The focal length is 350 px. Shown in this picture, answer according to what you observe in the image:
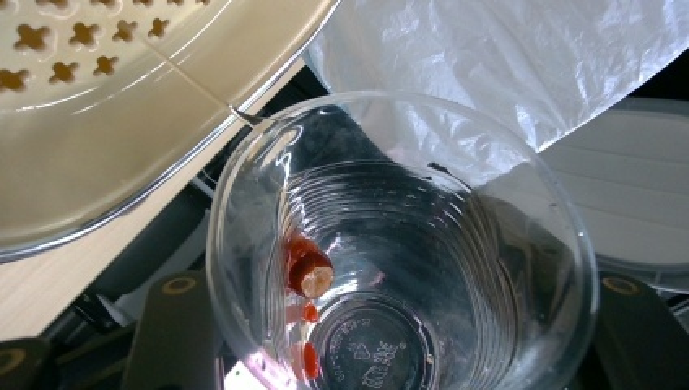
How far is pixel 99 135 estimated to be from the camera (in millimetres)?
109

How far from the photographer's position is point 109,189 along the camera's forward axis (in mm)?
101

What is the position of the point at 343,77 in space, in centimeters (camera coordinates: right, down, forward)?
(0.0, -6.8, 20.3)

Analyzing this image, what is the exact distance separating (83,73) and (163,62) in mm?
25

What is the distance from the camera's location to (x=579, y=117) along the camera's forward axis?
0.179 meters

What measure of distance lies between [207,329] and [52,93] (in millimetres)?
94

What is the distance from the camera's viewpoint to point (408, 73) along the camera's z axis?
0.191m

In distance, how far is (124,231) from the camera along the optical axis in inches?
15.52

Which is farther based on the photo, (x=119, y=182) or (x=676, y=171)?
(x=676, y=171)

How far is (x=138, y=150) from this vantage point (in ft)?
0.362

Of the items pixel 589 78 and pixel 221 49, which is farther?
pixel 589 78

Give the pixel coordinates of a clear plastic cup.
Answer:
(398, 262)

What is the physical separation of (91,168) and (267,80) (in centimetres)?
6.3

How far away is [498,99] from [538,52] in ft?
0.092

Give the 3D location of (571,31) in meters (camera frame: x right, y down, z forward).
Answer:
(0.108, -0.077, 0.166)

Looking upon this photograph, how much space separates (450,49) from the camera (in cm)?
18.3

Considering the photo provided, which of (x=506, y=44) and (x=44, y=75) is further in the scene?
(x=506, y=44)

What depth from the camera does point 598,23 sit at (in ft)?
0.531
